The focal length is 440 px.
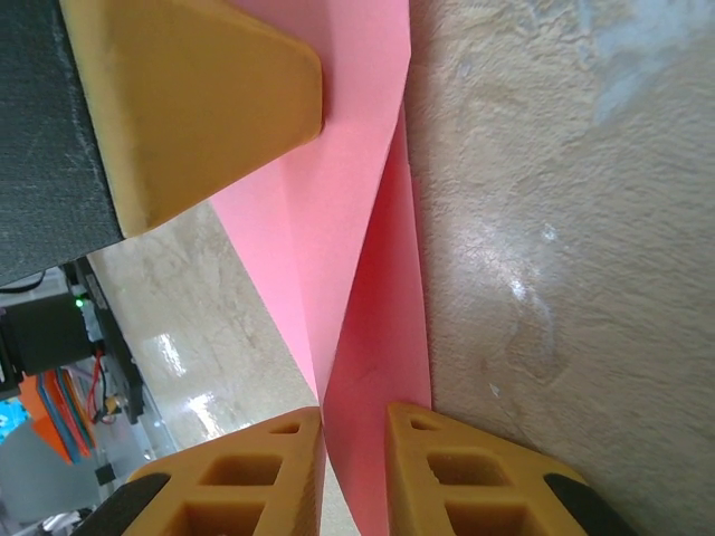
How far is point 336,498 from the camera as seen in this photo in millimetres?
128

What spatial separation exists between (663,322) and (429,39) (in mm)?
51

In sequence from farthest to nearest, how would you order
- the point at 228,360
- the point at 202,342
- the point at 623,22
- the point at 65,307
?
the point at 65,307 > the point at 202,342 > the point at 228,360 > the point at 623,22

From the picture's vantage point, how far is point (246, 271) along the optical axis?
139 millimetres

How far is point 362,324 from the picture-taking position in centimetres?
9.3

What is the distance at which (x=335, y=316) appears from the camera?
100 mm

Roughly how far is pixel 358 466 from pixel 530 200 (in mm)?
70

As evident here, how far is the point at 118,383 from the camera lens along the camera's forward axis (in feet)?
1.220

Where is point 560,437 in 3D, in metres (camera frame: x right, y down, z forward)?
(0.031, 0.026, 0.066)

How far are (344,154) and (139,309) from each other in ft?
0.811

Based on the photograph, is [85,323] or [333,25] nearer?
[333,25]

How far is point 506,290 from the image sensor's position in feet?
0.219

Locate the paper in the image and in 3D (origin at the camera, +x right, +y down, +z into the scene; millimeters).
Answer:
(346, 200), at (-2, -13, 86)

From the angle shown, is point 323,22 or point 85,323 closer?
point 323,22

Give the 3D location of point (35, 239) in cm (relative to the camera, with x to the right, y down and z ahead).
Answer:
(-4.8, -0.4, 6.5)

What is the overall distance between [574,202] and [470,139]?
0.059 ft

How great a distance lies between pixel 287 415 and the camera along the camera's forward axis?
0.277ft

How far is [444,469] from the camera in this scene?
7.2cm
